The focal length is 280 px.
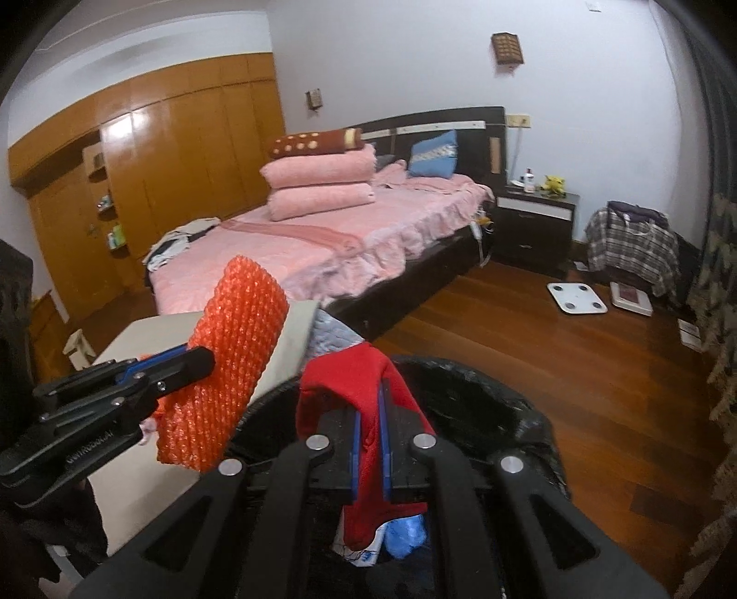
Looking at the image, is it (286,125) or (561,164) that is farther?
(286,125)

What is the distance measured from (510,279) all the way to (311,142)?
132.5cm

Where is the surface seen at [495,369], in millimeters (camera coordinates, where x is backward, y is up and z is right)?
(-961, -204, 468)

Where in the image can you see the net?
(226,360)

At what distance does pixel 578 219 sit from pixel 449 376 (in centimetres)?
180.2

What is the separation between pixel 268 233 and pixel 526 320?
4.187 ft

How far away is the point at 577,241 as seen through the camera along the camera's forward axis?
1428 millimetres

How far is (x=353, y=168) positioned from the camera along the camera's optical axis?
130.8 cm

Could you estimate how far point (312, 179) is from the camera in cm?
133.6

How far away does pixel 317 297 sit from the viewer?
94.7cm

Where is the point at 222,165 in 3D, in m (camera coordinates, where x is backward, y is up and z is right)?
(-2.716, 1.781, -1.750)

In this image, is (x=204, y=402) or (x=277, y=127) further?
(x=277, y=127)

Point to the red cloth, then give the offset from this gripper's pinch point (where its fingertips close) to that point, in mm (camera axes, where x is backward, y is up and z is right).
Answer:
(350, 378), offset (24, 12, -8)

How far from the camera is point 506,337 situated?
1091 mm

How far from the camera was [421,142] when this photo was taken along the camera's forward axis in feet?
5.990

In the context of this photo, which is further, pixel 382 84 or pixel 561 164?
pixel 382 84

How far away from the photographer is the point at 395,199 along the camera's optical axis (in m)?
1.462

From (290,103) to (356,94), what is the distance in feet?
4.048

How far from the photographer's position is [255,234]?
1313mm
